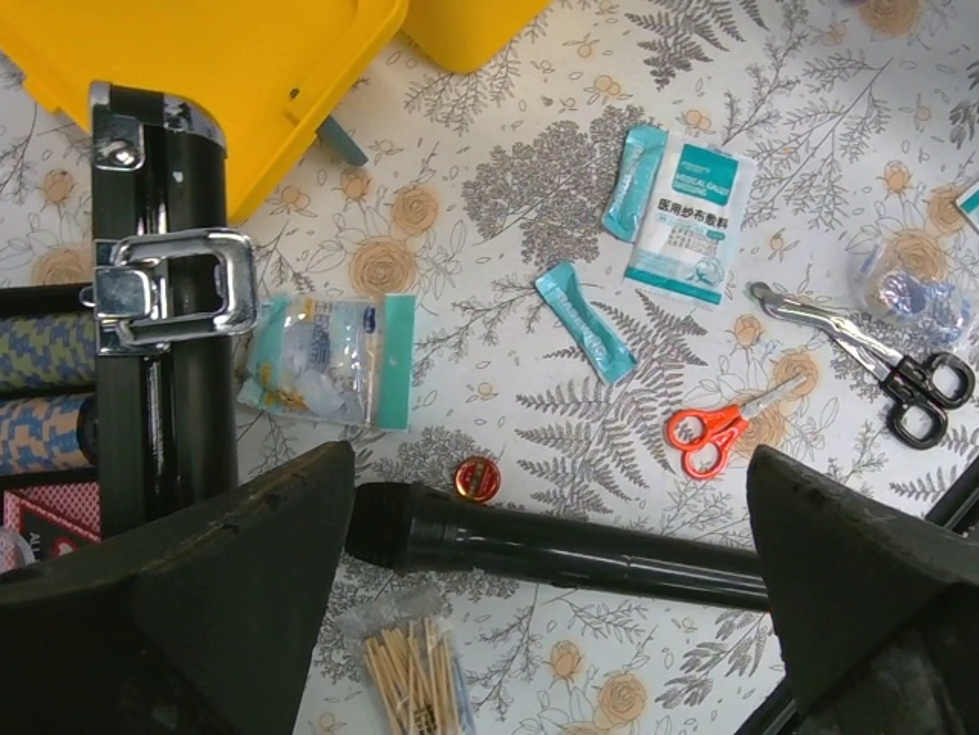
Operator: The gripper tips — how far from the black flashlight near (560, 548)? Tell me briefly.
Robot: Right now, the black flashlight near (560, 548) is 8.3 in from the gripper tips.
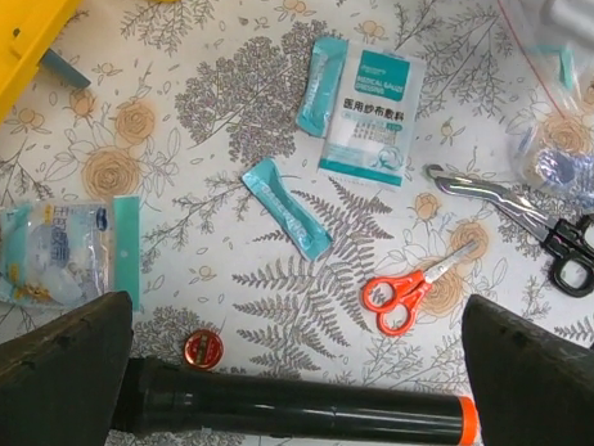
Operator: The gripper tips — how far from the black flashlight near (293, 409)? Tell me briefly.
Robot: Right now, the black flashlight near (293, 409) is 8.4 in from the gripper tips.
